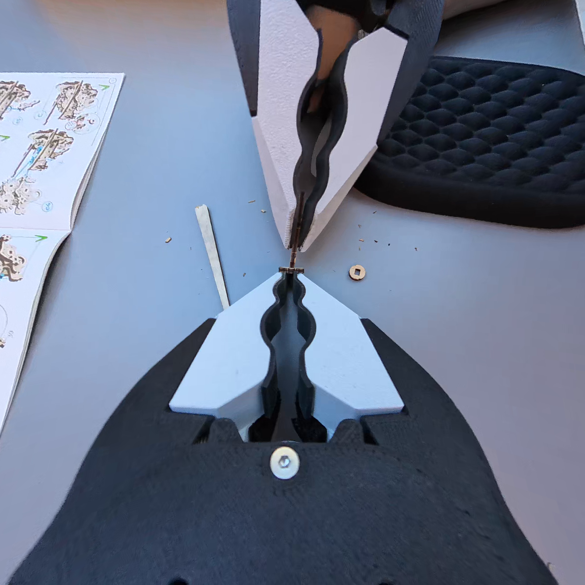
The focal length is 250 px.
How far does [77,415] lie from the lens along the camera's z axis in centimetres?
13.8

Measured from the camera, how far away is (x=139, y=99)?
0.675 feet

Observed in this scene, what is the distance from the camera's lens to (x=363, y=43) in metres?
0.105

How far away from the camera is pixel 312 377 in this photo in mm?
72

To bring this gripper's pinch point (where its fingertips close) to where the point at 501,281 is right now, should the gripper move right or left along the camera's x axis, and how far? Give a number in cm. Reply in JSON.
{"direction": "right", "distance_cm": 13.0}

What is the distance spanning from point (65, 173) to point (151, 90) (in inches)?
3.92

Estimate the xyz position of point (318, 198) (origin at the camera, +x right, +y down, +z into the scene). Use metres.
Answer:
(0.013, -0.047, 0.124)

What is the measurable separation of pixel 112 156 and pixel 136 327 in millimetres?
139

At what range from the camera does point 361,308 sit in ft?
0.494

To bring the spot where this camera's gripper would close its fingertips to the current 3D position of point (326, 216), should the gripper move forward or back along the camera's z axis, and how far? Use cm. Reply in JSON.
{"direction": "back", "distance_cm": 2.1}

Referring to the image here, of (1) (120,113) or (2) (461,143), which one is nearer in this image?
(2) (461,143)

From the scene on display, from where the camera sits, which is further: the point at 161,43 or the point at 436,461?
the point at 161,43

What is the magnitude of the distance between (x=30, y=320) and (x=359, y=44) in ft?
0.755

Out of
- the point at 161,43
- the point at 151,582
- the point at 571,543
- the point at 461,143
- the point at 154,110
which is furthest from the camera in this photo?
the point at 161,43

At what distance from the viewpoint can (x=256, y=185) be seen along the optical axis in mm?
178

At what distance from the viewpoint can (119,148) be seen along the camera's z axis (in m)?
0.191

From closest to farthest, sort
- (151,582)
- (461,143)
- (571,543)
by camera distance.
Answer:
1. (151,582)
2. (571,543)
3. (461,143)

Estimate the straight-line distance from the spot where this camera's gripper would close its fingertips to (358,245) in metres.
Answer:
0.048

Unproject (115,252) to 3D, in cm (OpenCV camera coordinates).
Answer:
(-12.0, -2.7, 16.6)

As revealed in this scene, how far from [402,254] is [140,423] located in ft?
0.519

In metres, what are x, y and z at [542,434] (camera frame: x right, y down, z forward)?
(0.131, 0.074, 0.128)

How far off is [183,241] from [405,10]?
16.1cm

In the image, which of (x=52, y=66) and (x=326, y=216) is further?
(x=52, y=66)

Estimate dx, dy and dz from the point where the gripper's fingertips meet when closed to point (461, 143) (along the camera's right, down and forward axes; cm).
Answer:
(11.2, -8.4, 0.9)

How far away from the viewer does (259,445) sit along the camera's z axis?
54mm

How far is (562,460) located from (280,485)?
6.57 inches

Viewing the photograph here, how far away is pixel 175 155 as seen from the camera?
0.188 metres
